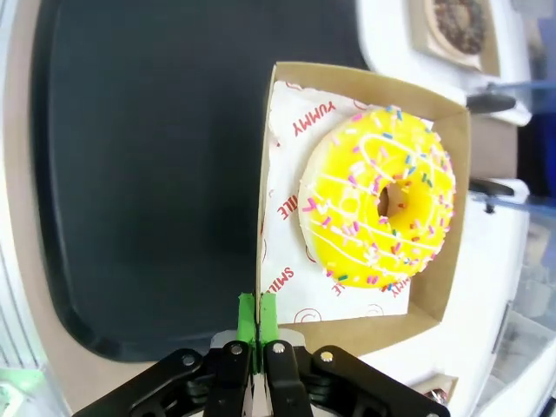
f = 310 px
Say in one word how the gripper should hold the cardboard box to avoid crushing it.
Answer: Gently
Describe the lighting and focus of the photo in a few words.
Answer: Bright lighting, slightly soft focus
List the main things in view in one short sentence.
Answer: A yellow-frosted donut with sprinkles in a paper-lined cardboard box, a black tray, a gripper with green fingertips and another boxed donut are in view.
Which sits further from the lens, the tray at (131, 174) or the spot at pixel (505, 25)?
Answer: The spot at pixel (505, 25).
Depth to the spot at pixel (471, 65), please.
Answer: 10.6 inches.
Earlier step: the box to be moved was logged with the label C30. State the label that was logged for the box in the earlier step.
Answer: The box was logged with the label C30.
